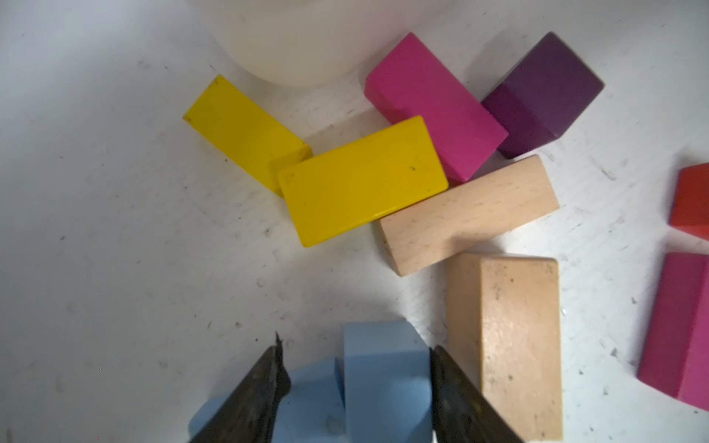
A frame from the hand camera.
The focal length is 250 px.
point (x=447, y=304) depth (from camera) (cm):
11.4
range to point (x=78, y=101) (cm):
11.7
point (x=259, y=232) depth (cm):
11.6
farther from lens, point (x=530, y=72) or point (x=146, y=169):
point (x=146, y=169)
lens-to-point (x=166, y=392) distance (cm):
11.1
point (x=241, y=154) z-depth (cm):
10.5
